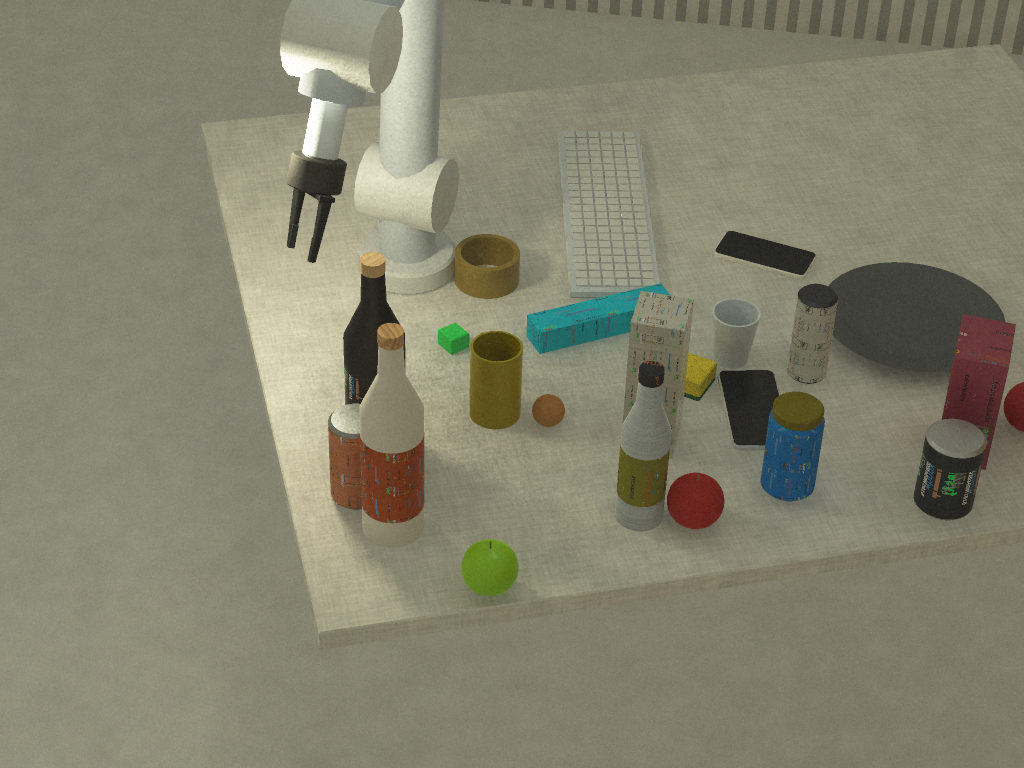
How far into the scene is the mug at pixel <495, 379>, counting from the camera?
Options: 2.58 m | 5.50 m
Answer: 2.58 m
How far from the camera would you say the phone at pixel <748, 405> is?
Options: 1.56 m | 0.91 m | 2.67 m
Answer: 2.67 m
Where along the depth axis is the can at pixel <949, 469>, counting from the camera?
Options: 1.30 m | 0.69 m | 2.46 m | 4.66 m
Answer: 2.46 m
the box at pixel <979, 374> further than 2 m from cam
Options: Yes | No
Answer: Yes
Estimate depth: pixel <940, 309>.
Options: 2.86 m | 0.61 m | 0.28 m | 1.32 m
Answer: 2.86 m
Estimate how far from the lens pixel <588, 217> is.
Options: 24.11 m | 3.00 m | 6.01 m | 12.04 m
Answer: 3.00 m
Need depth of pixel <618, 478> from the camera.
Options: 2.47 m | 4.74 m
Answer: 2.47 m
